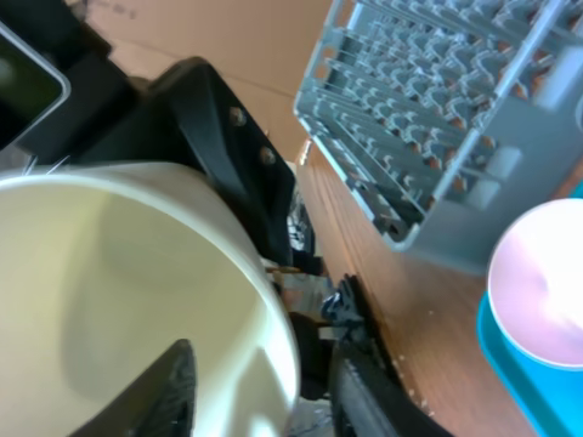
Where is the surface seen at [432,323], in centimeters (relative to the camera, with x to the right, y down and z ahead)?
(16.0, 11.9, 46.1)

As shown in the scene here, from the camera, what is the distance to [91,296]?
0.415 ft

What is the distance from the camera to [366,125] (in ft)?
1.952

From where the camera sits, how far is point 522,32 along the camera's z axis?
0.412 meters

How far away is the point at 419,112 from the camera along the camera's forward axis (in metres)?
0.539

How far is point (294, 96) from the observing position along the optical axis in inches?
36.61

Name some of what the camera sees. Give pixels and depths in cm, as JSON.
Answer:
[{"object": "cup", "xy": [84, 302], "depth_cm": 12.4}]

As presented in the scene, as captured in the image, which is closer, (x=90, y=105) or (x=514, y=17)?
(x=90, y=105)

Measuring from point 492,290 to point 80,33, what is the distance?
349mm

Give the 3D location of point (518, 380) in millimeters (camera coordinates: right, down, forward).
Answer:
(192, 138, 349)

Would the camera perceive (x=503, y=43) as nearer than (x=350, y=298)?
Yes

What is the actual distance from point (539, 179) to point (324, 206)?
444mm

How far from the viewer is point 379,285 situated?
0.567 meters

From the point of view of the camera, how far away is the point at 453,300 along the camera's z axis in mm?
442

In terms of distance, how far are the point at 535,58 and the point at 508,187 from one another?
0.349ft

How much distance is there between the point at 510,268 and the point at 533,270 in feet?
0.061

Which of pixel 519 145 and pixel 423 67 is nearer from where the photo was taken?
pixel 519 145

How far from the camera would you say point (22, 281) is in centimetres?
10.8
